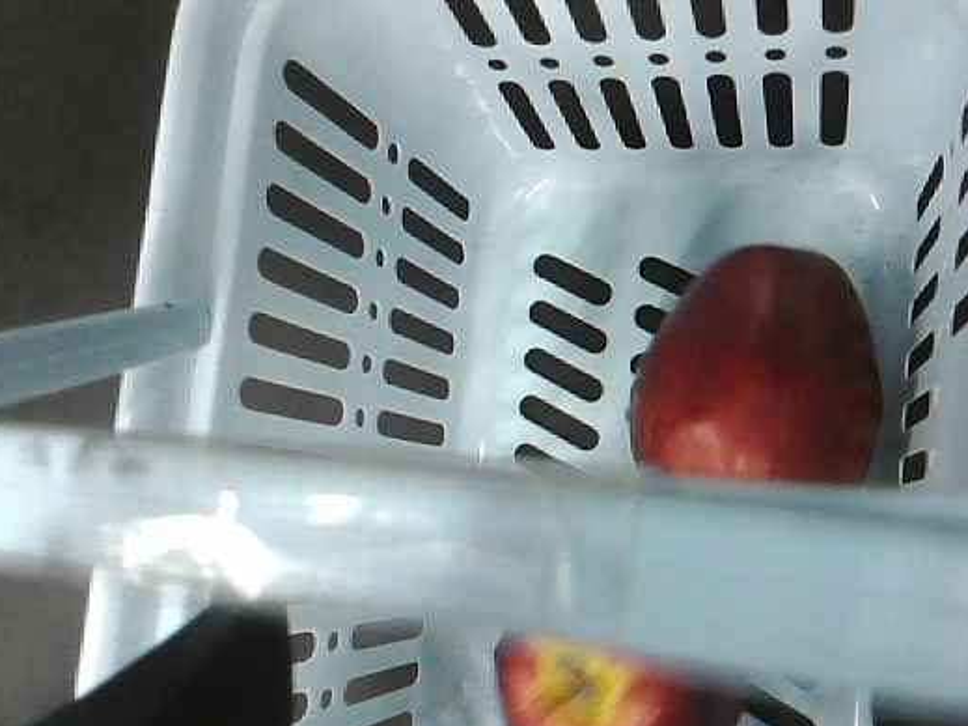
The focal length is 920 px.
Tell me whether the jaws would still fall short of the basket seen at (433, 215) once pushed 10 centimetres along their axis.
yes

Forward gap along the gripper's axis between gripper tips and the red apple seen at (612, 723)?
Something like 0.101 metres.

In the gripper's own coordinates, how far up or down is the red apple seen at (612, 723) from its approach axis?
Shift 0.095 metres down.

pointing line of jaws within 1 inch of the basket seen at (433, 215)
no

